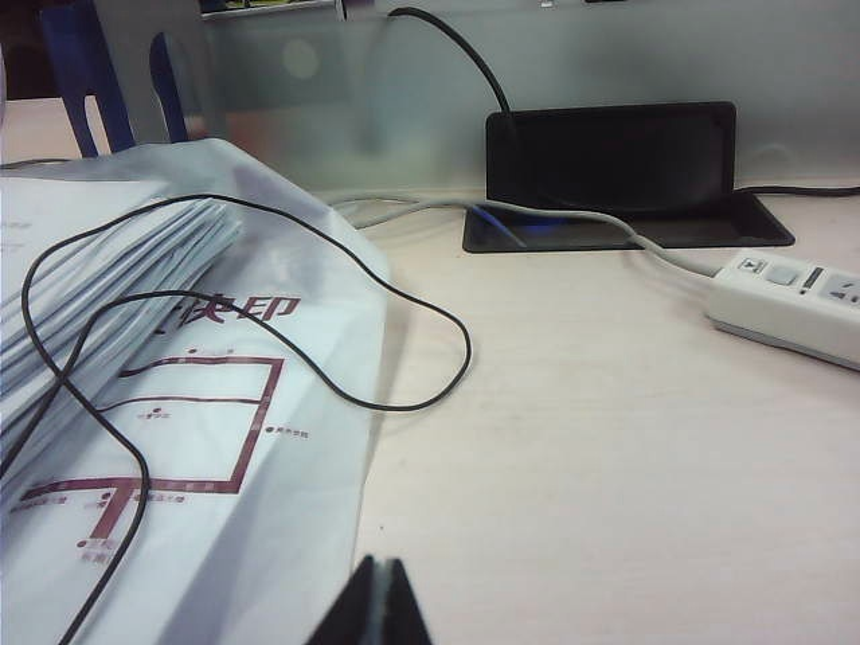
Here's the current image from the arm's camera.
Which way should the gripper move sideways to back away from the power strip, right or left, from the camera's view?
Left.

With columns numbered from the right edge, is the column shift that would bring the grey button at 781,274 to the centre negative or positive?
Positive.

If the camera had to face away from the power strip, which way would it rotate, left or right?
Left.

